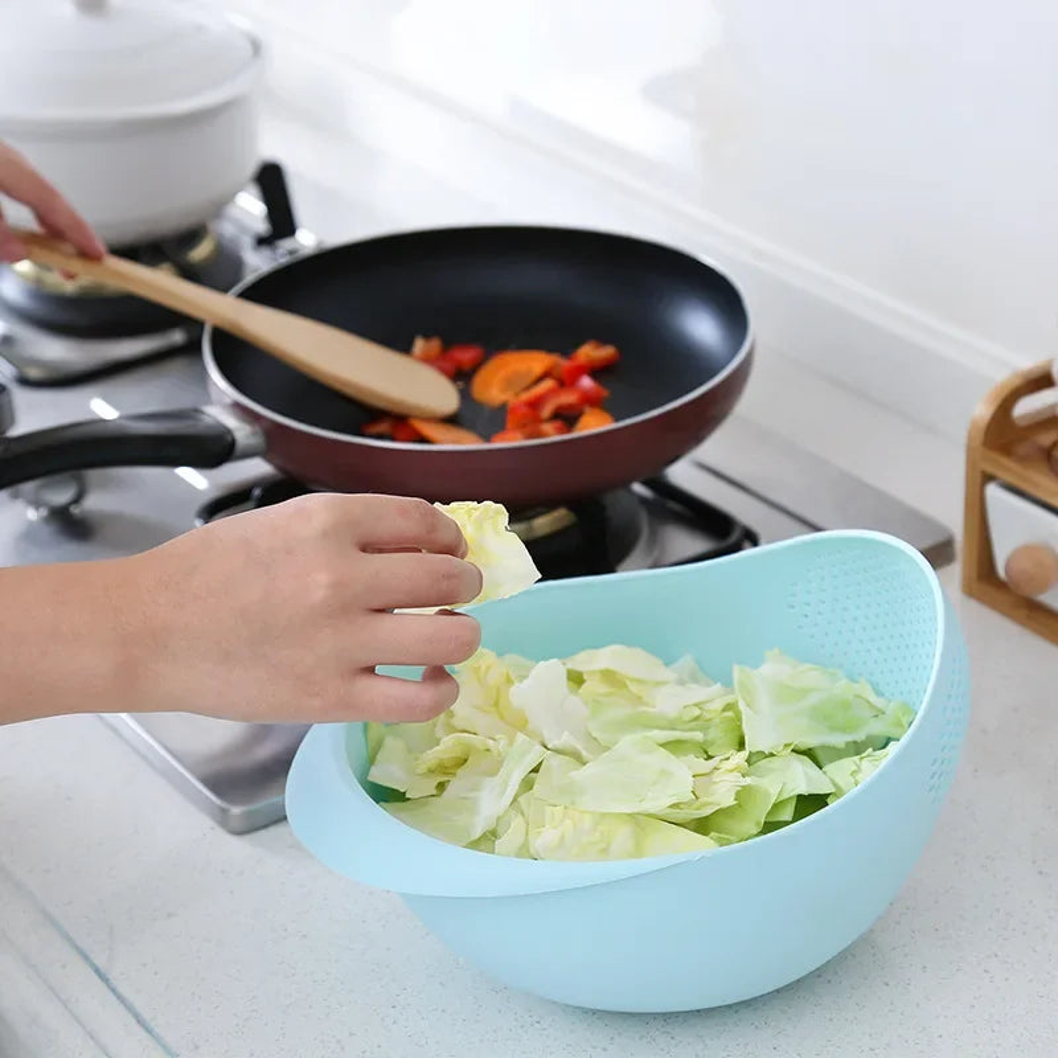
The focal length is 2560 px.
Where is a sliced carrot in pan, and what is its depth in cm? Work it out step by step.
Position in the image: (509, 374)
Opposite edges: (471, 394), (553, 353)
Apparent size = √((553 - 471)² + (394 - 353)²) = 92 px
True size ≈ 4.7 cm
Depth = focal length × true size / apparent size = 2560 × 4.7 / 92 = 130.8 cm
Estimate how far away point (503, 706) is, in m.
1.005
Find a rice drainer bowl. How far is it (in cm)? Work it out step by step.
Position in the image: (684, 892)
Opposite edges: (425, 918), (964, 648)
Apparent size = √((964 - 425)² + (918 - 648)²) = 603 px
True size ≈ 22.0 cm
Depth = focal length × true size / apparent size = 2560 × 22.0 / 603 = 93.4 cm
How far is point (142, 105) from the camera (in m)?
1.399
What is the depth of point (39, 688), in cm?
91.3
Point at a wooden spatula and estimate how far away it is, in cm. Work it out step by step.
Position in the image: (274, 335)
Opposite edges: (20, 236), (456, 406)
Apparent size = √((456 - 20)² + (406 - 236)²) = 468 px
True size ≈ 23.2 cm
Depth = focal length × true size / apparent size = 2560 × 23.2 / 468 = 126.9 cm
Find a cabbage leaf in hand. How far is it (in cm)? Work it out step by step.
Position in the image: (493, 549)
Opposite edges: (463, 500), (519, 591)
Apparent size = √((519 - 463)² + (591 - 500)²) = 107 px
True size ≈ 4.0 cm
Depth = focal length × true size / apparent size = 2560 × 4.0 / 107 = 95.7 cm
